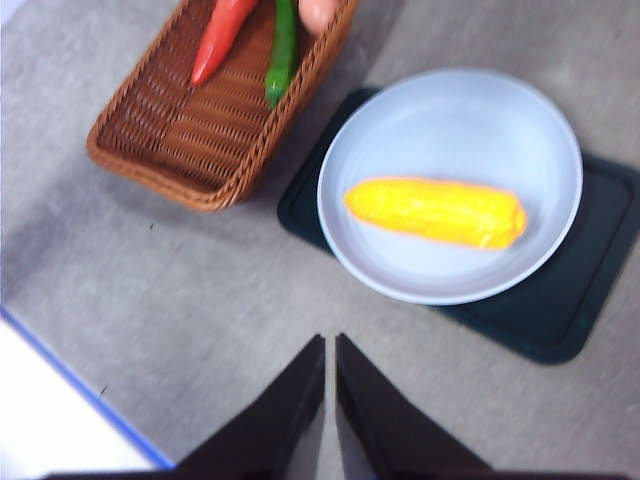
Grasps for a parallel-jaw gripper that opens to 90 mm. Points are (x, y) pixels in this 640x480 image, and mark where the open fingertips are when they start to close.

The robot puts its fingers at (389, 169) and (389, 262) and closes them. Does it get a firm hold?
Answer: Yes

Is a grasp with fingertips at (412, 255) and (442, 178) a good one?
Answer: Yes

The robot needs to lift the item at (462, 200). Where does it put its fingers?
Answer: [[417, 265], [451, 171]]

